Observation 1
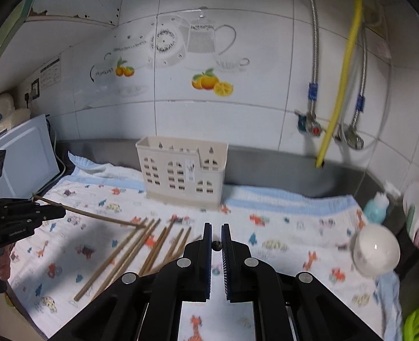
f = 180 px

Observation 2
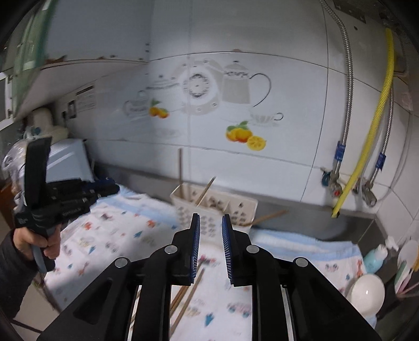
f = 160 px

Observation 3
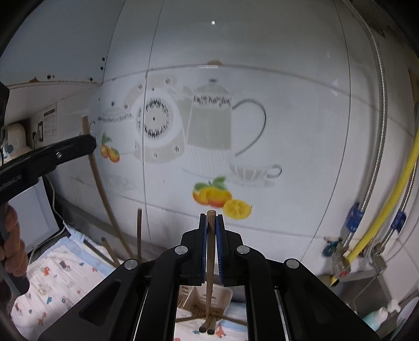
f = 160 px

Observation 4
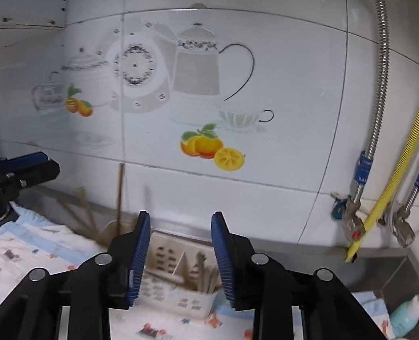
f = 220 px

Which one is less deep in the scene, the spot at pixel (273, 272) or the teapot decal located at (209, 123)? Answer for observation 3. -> Going with the spot at pixel (273, 272).
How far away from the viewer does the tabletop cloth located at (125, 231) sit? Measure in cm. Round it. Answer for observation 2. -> Maybe 43 centimeters.
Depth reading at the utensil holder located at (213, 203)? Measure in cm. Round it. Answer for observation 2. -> The utensil holder located at (213, 203) sits about 41 centimeters away.
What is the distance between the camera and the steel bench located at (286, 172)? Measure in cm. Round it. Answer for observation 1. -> Around 44 centimeters.
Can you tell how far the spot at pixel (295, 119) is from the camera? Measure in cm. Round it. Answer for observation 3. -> Maybe 19 centimeters.
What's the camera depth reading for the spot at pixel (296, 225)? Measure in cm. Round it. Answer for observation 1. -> Maybe 35 centimeters.
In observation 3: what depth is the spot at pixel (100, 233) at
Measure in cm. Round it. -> Roughly 36 centimeters from the viewpoint.
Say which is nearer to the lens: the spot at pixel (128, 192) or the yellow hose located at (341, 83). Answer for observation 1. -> The yellow hose located at (341, 83), I think.
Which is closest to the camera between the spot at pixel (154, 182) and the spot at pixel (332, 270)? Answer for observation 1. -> The spot at pixel (332, 270), by the look of it.
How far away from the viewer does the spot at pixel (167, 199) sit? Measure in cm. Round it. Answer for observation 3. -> The spot at pixel (167, 199) sits about 29 centimeters away.
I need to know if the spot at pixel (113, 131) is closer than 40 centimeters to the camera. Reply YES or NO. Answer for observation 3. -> YES
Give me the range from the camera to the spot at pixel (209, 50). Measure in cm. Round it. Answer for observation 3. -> 18 centimeters.
